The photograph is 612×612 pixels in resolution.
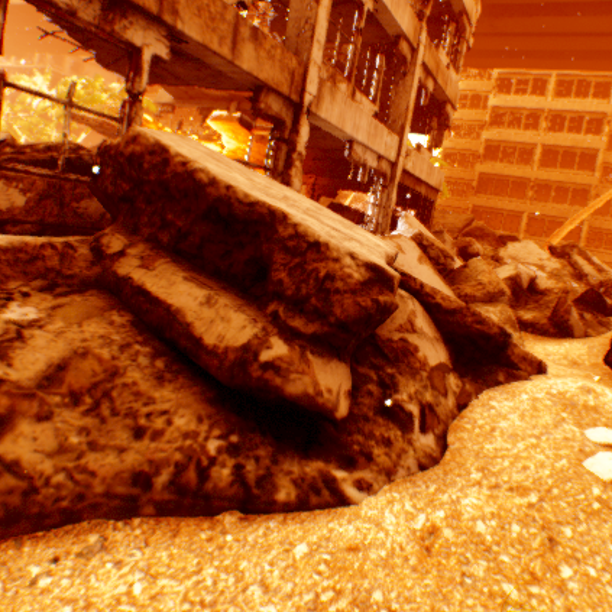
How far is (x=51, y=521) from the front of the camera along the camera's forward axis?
283cm

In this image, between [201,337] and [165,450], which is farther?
[201,337]

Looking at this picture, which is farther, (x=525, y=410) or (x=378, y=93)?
(x=378, y=93)

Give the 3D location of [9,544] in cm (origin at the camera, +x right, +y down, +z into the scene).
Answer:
(-150, 121, 272)

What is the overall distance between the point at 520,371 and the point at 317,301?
3.38 m

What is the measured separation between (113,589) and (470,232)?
21.3 meters

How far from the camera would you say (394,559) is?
2503mm

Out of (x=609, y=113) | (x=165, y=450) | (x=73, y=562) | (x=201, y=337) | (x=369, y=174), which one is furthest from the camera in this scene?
(x=609, y=113)

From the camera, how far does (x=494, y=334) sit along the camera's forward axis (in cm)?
466

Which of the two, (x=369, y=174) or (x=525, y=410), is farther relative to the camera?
(x=369, y=174)

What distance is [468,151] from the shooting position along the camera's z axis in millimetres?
44951

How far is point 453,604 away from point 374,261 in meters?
2.12

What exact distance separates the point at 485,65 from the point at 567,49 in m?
6.72

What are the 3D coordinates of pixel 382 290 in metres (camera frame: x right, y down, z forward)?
(0.57, -0.13, 3.35)

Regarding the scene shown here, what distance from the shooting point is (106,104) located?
132ft

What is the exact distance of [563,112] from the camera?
3595 centimetres

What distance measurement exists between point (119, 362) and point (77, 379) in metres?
0.26

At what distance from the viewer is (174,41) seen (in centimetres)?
569

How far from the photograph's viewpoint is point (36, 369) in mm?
3103

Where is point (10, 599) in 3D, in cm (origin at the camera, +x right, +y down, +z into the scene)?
(-132, 132, 243)

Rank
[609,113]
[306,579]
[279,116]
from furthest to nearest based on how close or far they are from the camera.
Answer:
[609,113] → [279,116] → [306,579]

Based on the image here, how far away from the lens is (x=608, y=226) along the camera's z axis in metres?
39.0

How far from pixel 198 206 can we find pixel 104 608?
2.70 metres
